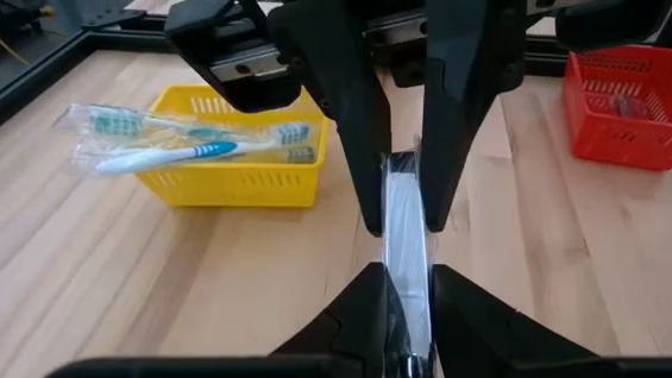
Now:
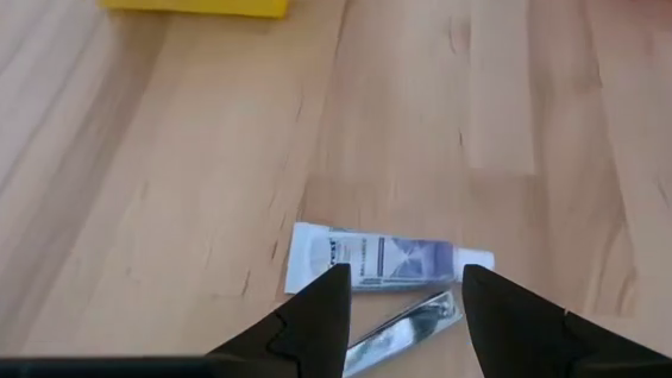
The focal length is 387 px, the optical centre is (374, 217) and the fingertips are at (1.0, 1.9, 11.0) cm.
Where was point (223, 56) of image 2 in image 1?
[261, 242]
